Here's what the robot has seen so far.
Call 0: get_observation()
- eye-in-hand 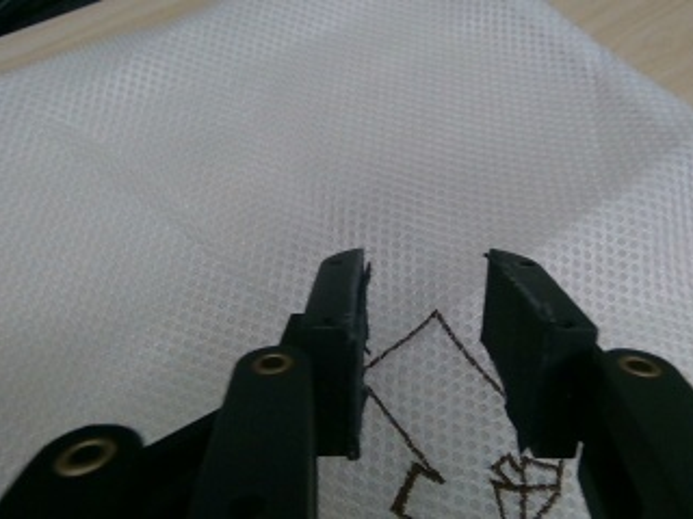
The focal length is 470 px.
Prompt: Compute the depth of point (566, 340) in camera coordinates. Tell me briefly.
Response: Point (566, 340) has a depth from the camera of 7.2 cm.

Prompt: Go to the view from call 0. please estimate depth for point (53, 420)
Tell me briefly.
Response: The depth of point (53, 420) is 15.1 cm.

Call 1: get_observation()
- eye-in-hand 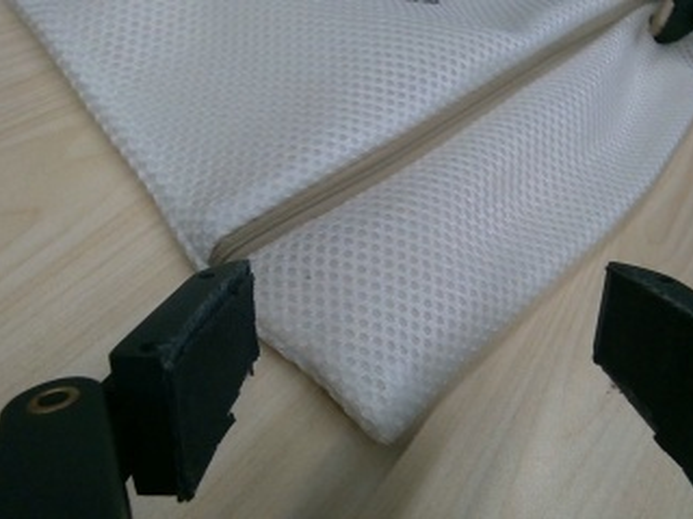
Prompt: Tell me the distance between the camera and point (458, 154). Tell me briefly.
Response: The distance from the camera to point (458, 154) is 19.2 cm.

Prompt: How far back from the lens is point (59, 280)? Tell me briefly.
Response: The range from the camera to point (59, 280) is 14.4 cm.

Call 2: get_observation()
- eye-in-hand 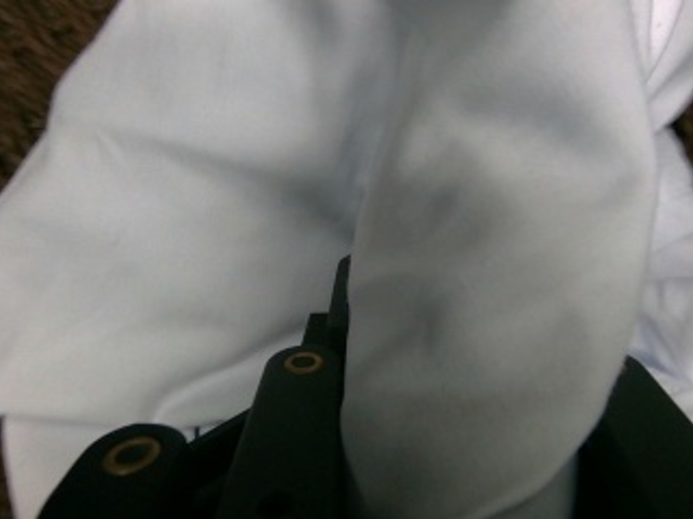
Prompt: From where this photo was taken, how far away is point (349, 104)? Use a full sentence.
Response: Relative to the camera, point (349, 104) sits at a depth of 11.7 cm.

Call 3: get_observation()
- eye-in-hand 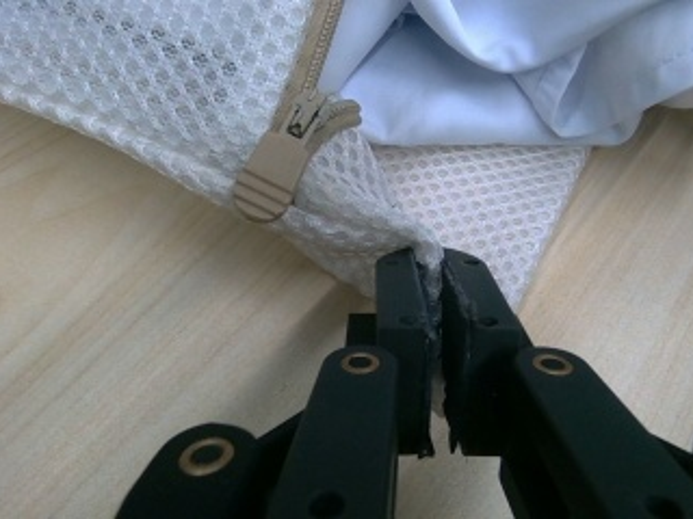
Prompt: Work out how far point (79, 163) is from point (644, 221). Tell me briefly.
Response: As the crow flies, point (79, 163) to point (644, 221) is 16.2 cm.

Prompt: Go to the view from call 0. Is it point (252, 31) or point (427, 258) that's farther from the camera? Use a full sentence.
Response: Between point (252, 31) and point (427, 258), the more distant from the lens is point (252, 31).

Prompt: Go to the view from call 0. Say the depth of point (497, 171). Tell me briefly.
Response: The distance between the lens and point (497, 171) is 18.0 cm.

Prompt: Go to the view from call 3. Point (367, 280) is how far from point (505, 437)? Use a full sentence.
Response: The direct distance between point (505, 437) and point (367, 280) works out to 4.5 cm.

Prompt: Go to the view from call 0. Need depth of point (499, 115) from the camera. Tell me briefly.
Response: Point (499, 115) is at a depth of 19.3 cm.

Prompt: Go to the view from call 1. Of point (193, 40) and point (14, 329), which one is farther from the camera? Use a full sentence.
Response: Comparing point (193, 40) and point (14, 329), the more distant object is point (193, 40).

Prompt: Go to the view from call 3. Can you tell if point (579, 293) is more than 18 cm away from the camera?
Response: no

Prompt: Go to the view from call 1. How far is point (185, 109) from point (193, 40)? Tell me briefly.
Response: The distance from point (185, 109) to point (193, 40) is 4.1 cm.

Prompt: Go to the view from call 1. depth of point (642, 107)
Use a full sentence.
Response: The distance between the camera and point (642, 107) comes out to 23.0 cm.

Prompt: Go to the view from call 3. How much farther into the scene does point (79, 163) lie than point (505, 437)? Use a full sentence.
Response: Subtracting the depth of point (505, 437) from that of point (79, 163) gives 6.4 cm.

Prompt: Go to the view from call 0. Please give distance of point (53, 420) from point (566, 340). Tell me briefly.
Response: The straight-line distance between point (53, 420) and point (566, 340) is 15.1 cm.

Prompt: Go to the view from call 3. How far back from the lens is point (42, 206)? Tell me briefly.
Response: Point (42, 206) is at a depth of 13.0 cm.

